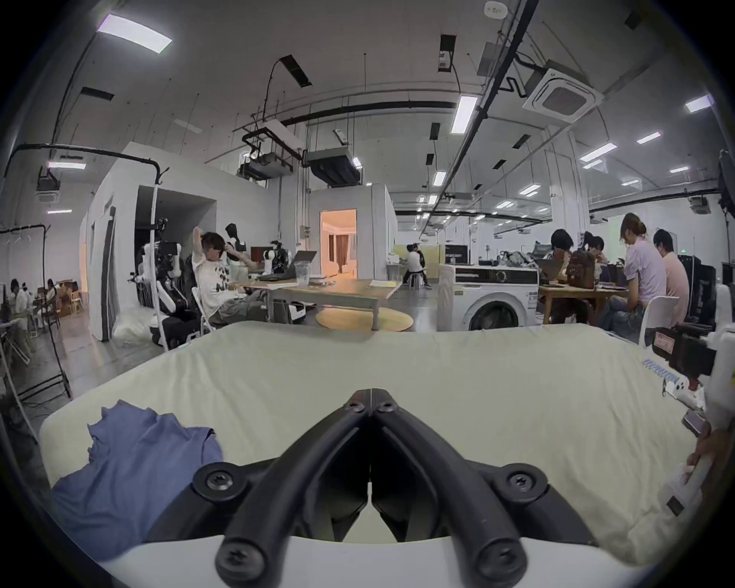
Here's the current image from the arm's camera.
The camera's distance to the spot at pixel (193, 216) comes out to 3.82 m.
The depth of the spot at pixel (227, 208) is 4.04 m.
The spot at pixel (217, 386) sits 0.44 m from the camera.
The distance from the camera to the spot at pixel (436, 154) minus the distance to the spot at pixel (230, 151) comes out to 2.26 m.
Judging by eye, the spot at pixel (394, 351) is 0.74 m from the camera.
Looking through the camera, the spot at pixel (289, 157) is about 5.00 m away.
